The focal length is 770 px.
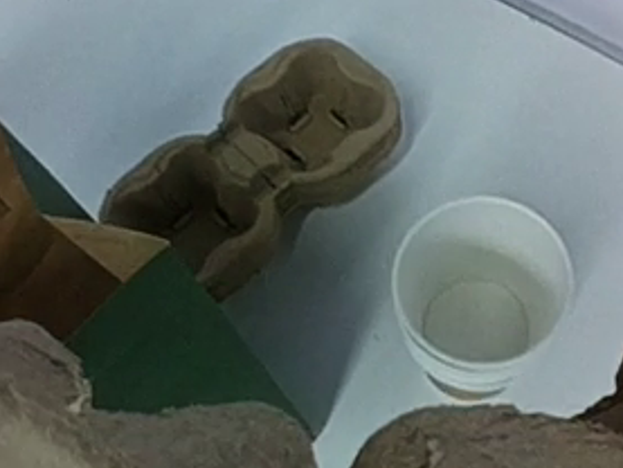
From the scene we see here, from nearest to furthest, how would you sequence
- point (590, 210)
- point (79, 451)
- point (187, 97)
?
point (79, 451) → point (590, 210) → point (187, 97)

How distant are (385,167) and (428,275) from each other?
0.19 meters

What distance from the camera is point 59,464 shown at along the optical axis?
0.199 feet

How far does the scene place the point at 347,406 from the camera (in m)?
0.49

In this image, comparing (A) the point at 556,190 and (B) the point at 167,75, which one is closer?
(A) the point at 556,190

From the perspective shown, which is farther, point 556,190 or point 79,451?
point 556,190

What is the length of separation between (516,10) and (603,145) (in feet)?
0.48

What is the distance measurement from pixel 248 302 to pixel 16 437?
47.3 centimetres

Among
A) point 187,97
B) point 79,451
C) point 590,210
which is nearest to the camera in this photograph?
point 79,451

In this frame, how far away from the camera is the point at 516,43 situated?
598 mm

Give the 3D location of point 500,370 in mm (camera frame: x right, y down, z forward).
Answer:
(90, 65, 358)

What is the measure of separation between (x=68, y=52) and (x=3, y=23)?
0.10 metres

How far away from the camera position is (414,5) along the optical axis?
0.63 meters

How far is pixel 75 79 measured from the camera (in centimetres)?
64.7

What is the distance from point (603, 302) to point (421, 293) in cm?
18.0

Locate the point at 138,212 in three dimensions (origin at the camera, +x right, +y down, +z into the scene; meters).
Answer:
(-0.117, -0.015, 0.516)

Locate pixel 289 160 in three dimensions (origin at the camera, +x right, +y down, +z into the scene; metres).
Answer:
(-0.015, -0.050, 0.530)

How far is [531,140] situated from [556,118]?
0.03 metres

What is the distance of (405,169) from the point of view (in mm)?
561

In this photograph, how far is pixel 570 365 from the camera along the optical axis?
482 mm

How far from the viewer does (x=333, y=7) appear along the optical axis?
63.9cm

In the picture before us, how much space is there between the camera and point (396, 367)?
0.50m
